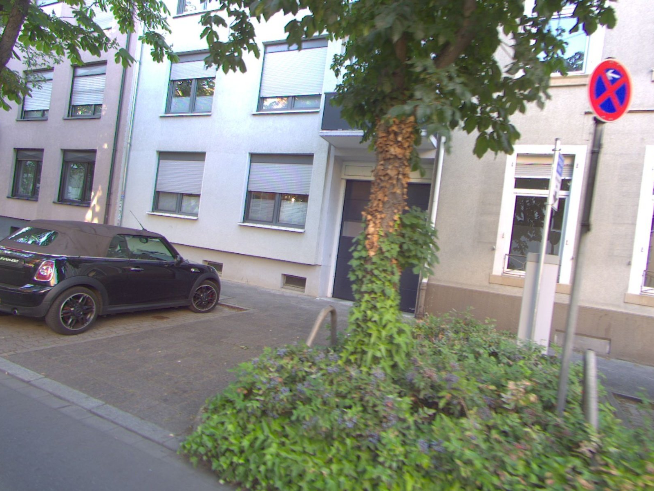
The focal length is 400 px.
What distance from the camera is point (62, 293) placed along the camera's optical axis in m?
5.32

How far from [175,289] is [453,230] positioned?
5.67m

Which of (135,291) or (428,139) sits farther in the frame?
(135,291)

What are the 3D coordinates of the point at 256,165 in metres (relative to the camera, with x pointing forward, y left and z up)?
(11.41, 1.94, 2.14)

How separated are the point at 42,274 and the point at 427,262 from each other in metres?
4.80

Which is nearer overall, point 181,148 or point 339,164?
point 339,164

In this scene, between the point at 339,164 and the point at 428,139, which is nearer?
the point at 428,139

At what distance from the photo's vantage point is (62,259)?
5.39 meters

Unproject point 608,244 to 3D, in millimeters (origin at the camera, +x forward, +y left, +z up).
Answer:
(7266, -5297, 19)

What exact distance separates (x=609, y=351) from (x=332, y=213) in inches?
262

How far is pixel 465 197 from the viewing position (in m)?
8.60

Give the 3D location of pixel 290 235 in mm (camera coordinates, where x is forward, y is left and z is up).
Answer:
(10593, 933, 259)

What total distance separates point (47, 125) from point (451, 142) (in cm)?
1822

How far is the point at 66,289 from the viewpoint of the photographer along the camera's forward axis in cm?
530

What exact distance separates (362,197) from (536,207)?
7.85 metres

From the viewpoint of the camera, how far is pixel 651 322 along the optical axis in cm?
680

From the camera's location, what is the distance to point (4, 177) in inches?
686

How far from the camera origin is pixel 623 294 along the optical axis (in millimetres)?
7096

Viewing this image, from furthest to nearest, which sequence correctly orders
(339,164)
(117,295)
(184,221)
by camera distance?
(184,221) → (339,164) → (117,295)

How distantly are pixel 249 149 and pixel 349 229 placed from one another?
3.50 meters

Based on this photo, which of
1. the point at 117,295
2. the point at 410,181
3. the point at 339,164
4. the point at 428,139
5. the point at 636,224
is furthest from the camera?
the point at 339,164

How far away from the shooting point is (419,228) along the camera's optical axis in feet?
11.0

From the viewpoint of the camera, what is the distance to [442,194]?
886 centimetres
